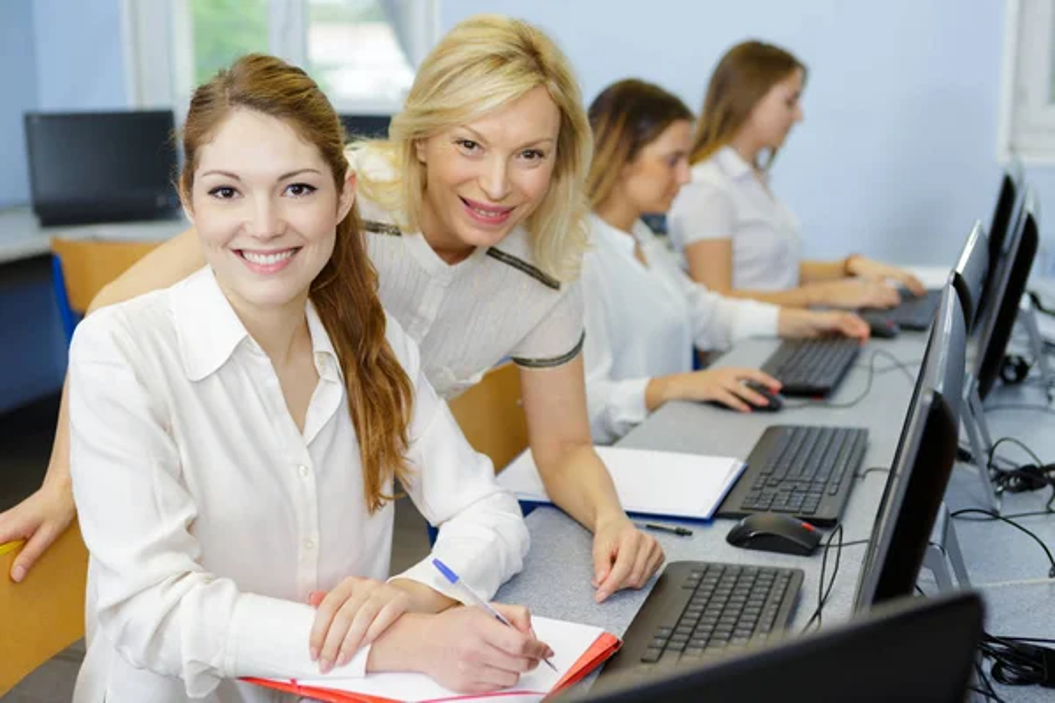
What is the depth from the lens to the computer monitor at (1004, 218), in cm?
238.1
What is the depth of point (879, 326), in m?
2.736
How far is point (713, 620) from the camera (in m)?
1.193
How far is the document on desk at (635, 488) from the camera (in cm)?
163.4
